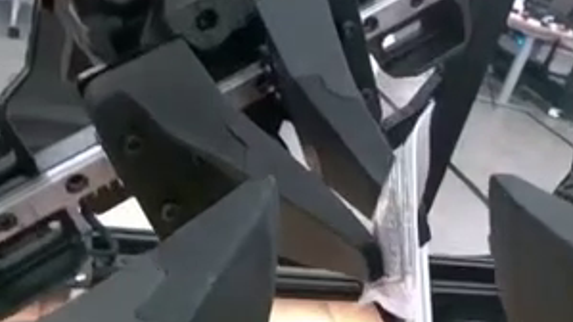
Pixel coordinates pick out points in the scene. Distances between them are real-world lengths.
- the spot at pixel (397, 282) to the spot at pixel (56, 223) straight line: 10.7 centimetres
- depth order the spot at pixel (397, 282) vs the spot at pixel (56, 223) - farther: The spot at pixel (56, 223)
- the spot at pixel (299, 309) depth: 64.2 centimetres
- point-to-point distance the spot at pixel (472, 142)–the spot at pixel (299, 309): 368.7 centimetres
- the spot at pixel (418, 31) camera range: 21.1 centimetres
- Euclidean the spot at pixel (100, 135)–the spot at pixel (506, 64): 532.1 centimetres
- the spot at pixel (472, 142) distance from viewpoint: 410.4 centimetres
